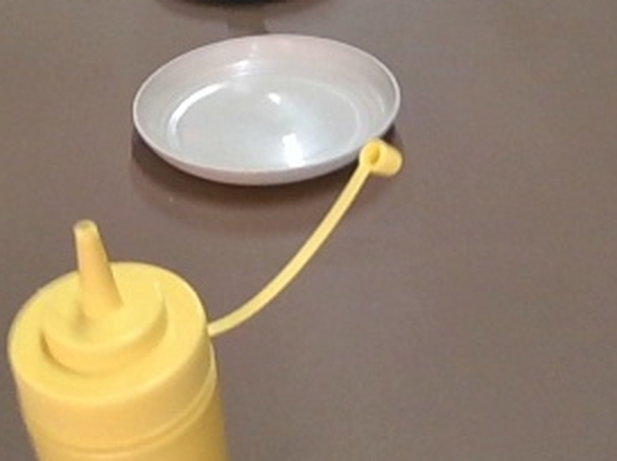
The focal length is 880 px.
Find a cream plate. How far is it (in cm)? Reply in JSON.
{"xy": [249, 109], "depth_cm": 67.7}
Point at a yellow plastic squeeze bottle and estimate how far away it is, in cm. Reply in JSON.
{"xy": [114, 362], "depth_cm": 24.8}
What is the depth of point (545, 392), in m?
0.439
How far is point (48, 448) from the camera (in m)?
0.259
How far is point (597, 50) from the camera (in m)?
0.721
